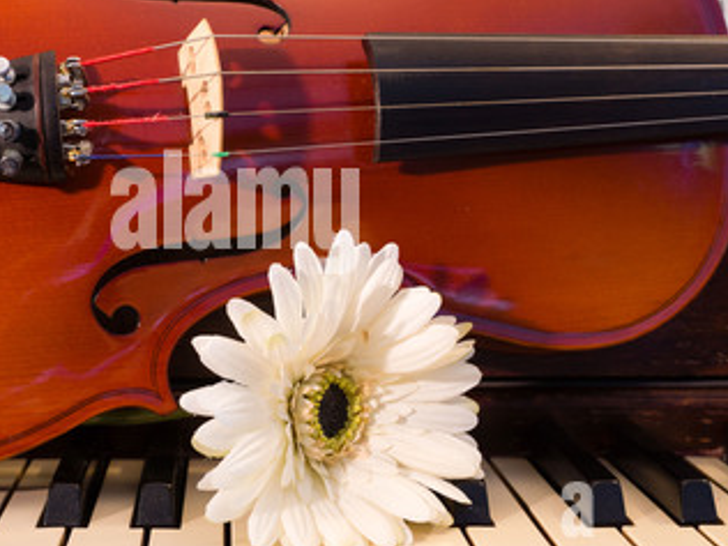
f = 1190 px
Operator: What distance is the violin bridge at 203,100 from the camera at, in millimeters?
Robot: 355 millimeters
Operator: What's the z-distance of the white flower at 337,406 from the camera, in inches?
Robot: 13.4 inches
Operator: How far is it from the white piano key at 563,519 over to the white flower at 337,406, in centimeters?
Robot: 7.9 centimeters
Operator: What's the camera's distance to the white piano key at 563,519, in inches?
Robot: 14.0 inches
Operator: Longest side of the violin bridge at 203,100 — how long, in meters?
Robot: 0.046 meters
